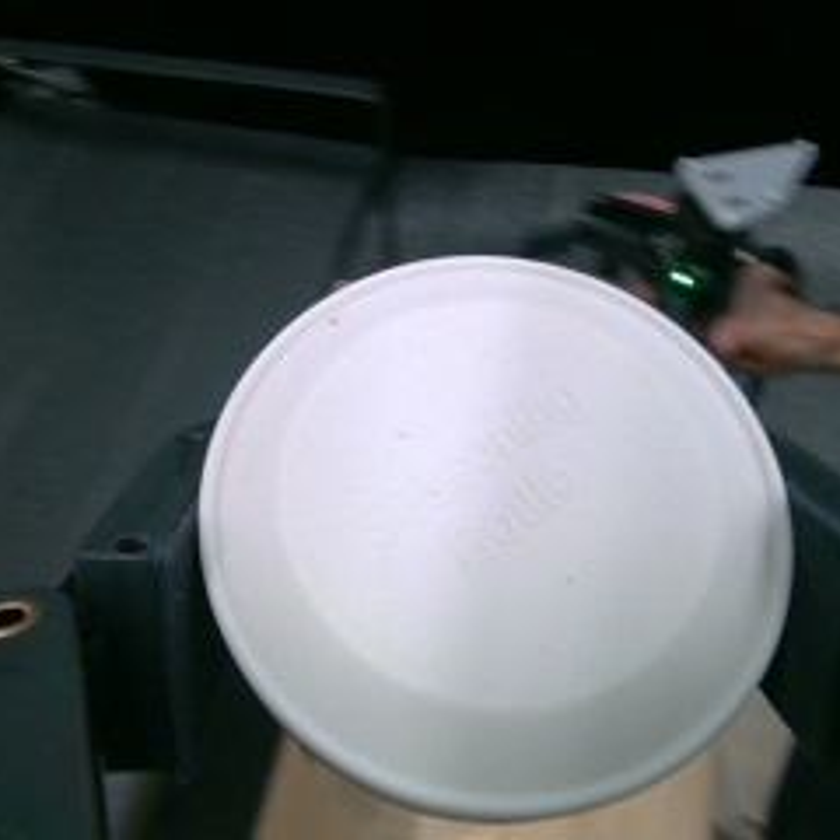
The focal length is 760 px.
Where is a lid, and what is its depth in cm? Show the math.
Position in the image: (495, 526)
Edges: (201, 537), (789, 537)
Size in the image = 789 − 201 = 588 px
True size ≈ 6.3 cm
Distance = focal length × true size ÷ size in the image = 760 × 6.3 ÷ 588 = 8.1 cm
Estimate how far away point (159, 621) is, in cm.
7.3
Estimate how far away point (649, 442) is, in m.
0.087
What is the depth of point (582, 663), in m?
0.077
